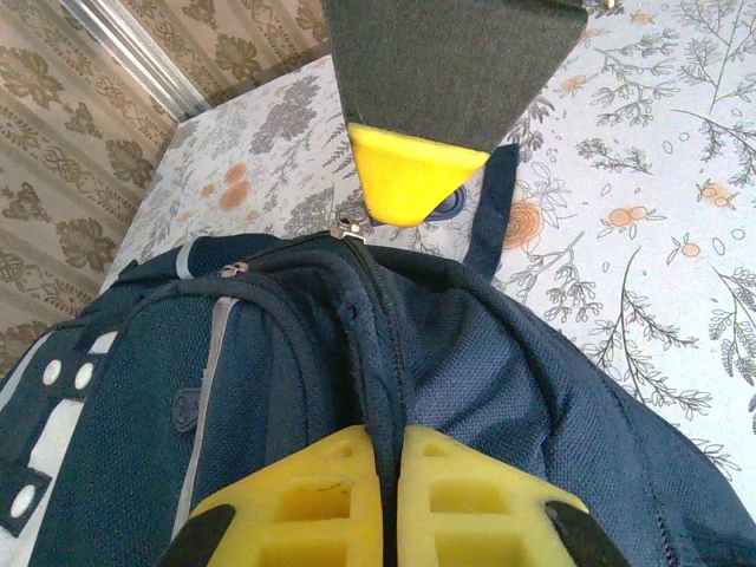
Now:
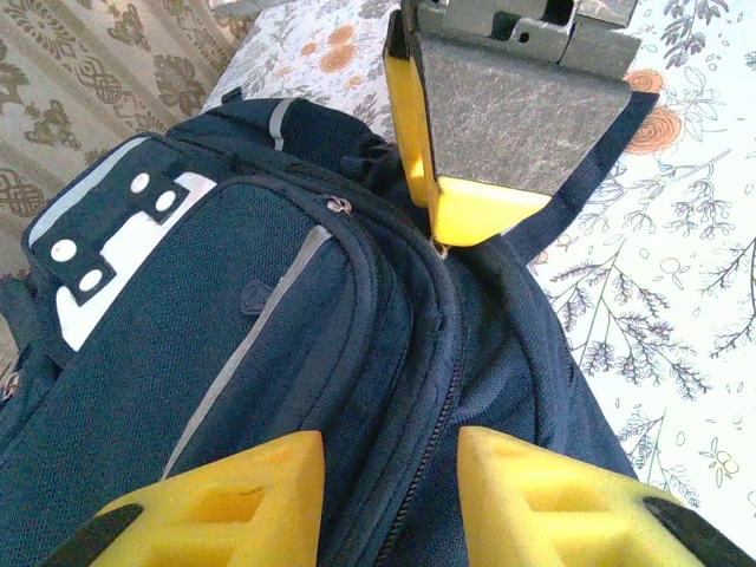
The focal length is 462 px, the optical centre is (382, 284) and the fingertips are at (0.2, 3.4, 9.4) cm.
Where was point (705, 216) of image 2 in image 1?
[576, 299]
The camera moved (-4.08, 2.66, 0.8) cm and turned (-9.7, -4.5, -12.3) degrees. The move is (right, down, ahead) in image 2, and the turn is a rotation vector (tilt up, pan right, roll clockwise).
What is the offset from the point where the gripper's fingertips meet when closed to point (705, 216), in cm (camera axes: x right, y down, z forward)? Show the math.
Match in image 1: (576, 299)
Lens distortion: small
Corrected for the turn = (576, 299) rotated by (9.7, 4.5, 12.3) degrees = (621, 267)
Parallax in x = 621 - 705 = -84 px
Pixels from centre = 621 - 382 = 239 px
Depth = (focal length * move right - pixels from centre * move ahead) / parallax = (462 * (-4.08) - 239 * 0.8) / (-84) = (-1884.96 - 191.2) / (-84) = -2076.16 / (-84) = 24.7 cm
Right of the camera ~ 17.6 cm
Down from the camera ~ -3.6 cm
Offset = (right, down, depth) - fingertips = (17.6, -3.6, 24.7) - (0.2, 3.4, 9.4) = (17.4, -7.0, 15.3) cm
Would closing now pinch that exact spot? no
